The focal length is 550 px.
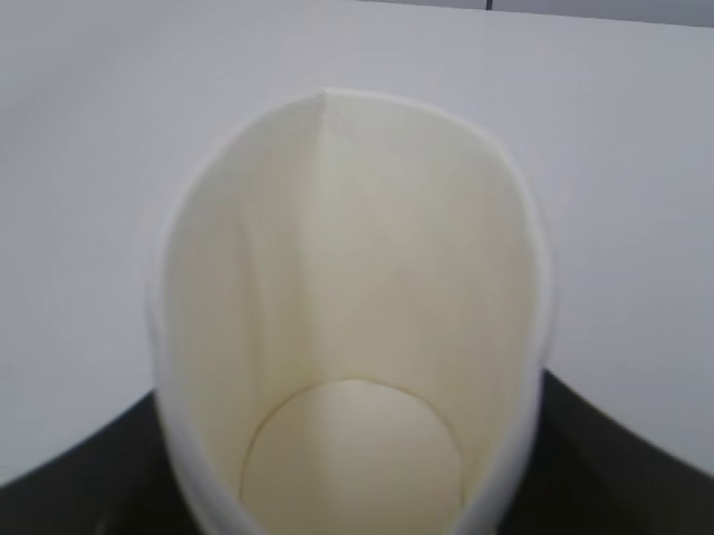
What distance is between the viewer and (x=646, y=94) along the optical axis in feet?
0.91

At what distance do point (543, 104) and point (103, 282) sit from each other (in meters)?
0.21

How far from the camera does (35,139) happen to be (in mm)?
263

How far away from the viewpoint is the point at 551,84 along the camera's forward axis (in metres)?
0.29

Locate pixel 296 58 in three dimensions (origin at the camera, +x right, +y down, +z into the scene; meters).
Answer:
(-0.037, -0.109, 0.318)

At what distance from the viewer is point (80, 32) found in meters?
0.35

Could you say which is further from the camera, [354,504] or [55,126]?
[55,126]

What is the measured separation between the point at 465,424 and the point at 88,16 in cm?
37.0

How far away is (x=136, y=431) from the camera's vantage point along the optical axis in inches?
3.14

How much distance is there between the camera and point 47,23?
36.5cm

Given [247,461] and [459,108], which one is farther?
[459,108]

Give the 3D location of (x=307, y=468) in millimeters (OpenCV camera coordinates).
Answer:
(-14, 59, 146)

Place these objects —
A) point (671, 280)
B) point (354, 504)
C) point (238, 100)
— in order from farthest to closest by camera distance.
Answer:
point (238, 100), point (671, 280), point (354, 504)

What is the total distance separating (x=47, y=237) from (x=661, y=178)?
0.808ft

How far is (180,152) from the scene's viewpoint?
252mm

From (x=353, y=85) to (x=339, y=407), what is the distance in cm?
19.0

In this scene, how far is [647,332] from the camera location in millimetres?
173
